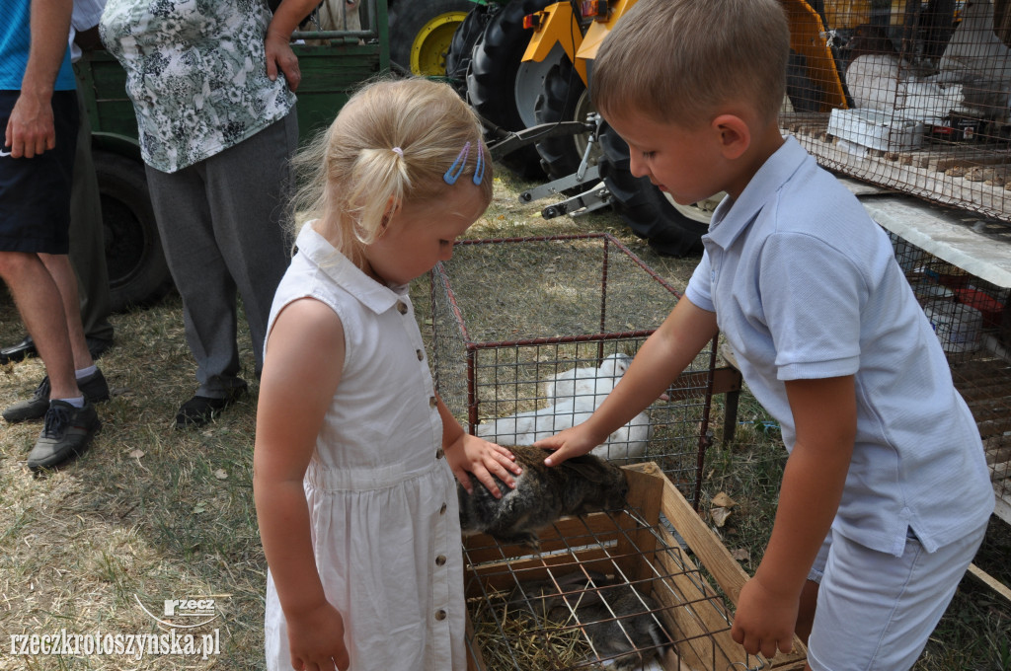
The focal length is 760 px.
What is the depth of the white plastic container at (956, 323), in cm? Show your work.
Edge pixels: (927, 317), (982, 318)
Real size ≈ 20.7 cm
Apparent size = √((982 − 927)² + (318 − 317)²) = 55 px
Depth = focal length × real size ÷ apparent size = 760 × 20.7 ÷ 55 = 286.0 cm
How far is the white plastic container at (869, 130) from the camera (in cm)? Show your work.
Edge pixels: (829, 118), (921, 140)
Real size ≈ 35.8 cm
Apparent size = √((921 − 829)² + (140 − 118)²) = 95 px
Depth = focal length × real size ÷ apparent size = 760 × 35.8 ÷ 95 = 286.4 cm
